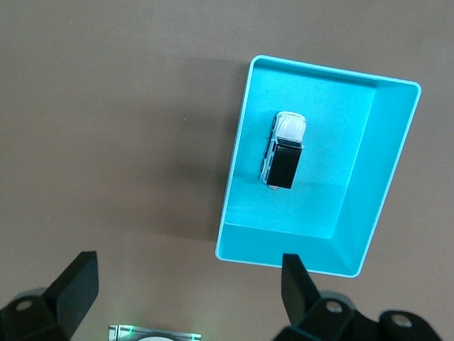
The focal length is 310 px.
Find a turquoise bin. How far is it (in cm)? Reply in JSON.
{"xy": [322, 219], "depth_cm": 59.3}
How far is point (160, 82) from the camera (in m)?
0.52
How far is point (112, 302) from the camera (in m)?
0.64
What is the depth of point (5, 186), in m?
0.57
